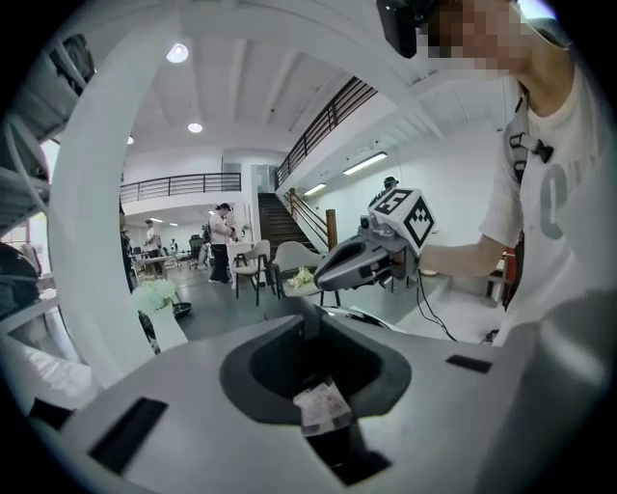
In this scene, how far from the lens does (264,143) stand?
5443 millimetres

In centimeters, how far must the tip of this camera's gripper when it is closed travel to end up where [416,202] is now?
17.8

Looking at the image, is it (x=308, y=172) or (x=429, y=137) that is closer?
(x=429, y=137)

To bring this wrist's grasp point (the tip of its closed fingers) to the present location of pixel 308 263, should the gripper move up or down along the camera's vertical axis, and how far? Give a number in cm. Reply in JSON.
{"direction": "down", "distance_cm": 12.0}

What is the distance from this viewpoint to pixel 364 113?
1687mm

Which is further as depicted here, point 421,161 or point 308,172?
point 308,172

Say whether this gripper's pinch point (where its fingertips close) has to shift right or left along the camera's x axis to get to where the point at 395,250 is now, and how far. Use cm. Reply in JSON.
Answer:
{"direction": "right", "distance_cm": 9.3}

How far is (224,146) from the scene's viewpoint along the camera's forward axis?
476.1cm

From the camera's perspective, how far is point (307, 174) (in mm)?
3578

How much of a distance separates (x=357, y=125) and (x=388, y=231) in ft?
8.587

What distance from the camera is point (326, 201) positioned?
497.1cm

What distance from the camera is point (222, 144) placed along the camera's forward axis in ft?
15.399

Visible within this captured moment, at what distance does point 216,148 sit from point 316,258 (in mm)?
6562

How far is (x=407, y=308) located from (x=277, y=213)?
166.07 inches

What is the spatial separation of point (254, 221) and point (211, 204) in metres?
4.296

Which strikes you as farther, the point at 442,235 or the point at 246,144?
the point at 246,144

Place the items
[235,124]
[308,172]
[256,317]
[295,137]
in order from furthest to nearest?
[295,137], [235,124], [308,172], [256,317]

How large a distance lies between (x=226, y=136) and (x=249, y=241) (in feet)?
18.029

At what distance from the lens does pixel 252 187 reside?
2183 mm

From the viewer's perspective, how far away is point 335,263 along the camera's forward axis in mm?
239

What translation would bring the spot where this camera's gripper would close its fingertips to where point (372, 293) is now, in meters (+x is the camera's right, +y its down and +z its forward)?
(0.817, 0.605, 1.745)

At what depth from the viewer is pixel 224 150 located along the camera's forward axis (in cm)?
496.2

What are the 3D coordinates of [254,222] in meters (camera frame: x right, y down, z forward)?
(-0.927, -0.372, 2.222)

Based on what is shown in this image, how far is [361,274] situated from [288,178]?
496.5cm

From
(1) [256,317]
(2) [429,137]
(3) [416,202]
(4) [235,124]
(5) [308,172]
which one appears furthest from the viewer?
(4) [235,124]

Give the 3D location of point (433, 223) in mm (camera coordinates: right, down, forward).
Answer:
(178, -33, 177)

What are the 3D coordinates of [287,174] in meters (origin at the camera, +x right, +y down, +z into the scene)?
(-0.878, -2.585, 4.917)
